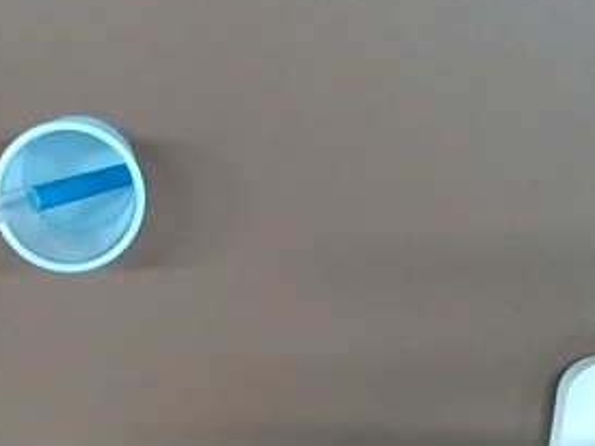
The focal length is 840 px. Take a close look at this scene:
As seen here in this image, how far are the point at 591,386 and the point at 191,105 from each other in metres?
0.366

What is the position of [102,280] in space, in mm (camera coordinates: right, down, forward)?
(-141, 41, 593)

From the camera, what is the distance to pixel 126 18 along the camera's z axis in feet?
1.836

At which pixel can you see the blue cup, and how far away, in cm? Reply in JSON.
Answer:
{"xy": [96, 256], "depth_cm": 50.2}

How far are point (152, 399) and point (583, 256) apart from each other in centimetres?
33.5

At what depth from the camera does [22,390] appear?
599 millimetres

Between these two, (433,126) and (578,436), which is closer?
(433,126)

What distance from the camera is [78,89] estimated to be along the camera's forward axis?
0.563 metres

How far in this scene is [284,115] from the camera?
0.592m

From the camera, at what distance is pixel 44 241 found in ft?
1.687

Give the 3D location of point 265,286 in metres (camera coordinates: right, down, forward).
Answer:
(-0.025, 0.047, 0.615)

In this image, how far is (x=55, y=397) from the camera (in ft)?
1.981

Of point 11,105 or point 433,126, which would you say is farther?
point 433,126

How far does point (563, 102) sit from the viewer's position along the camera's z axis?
0.626 m

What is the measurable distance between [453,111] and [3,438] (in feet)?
1.334

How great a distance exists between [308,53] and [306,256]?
0.142 meters

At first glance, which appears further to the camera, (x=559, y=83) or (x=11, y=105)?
(x=559, y=83)

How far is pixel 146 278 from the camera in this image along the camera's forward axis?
23.54 inches
